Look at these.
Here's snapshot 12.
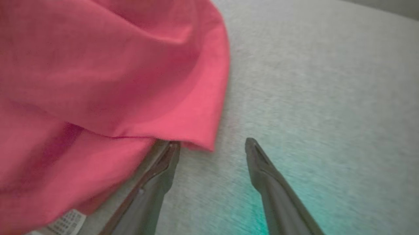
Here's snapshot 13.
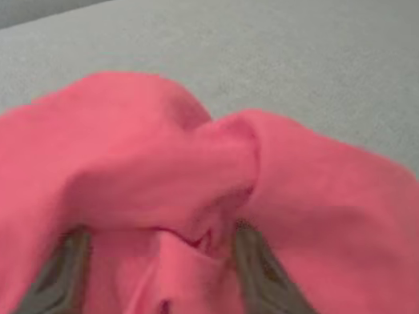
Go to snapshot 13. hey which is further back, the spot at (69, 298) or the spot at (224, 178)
The spot at (224, 178).

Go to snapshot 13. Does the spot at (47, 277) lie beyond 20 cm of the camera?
No.

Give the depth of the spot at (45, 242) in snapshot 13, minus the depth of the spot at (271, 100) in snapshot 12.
-5 cm.

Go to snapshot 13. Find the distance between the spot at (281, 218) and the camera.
10 cm.

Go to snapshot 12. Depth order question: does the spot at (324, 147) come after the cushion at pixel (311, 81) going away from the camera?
No.

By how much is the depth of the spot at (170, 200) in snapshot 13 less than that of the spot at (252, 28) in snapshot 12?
8 cm.

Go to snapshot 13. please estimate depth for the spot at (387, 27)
41 cm.

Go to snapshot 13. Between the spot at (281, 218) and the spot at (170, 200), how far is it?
3 cm.

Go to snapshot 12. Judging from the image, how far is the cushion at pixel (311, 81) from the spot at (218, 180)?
12 cm.

